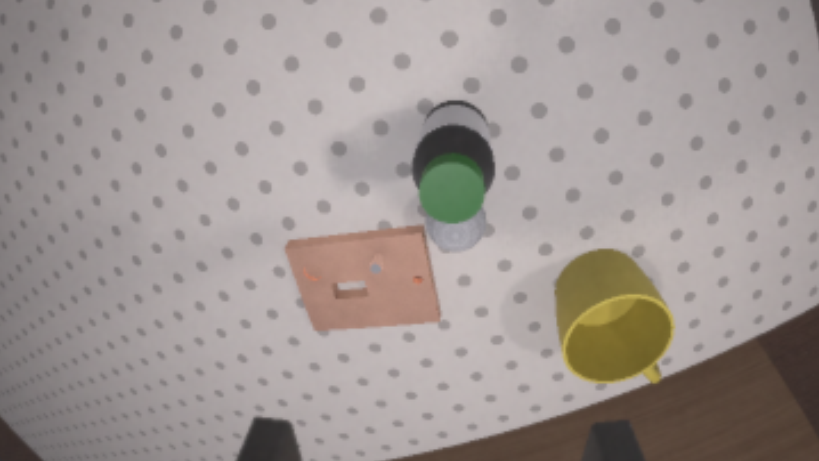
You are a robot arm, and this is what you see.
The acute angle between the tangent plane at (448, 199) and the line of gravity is 90 deg.
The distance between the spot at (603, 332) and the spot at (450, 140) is 22 cm.
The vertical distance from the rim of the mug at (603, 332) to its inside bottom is 6 cm.
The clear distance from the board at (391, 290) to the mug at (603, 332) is 9 cm.
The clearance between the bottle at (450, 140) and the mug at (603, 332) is 10 cm.
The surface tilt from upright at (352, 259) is 90 deg.
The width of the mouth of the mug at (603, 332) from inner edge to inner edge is 7 cm.
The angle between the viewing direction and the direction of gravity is 29 deg.
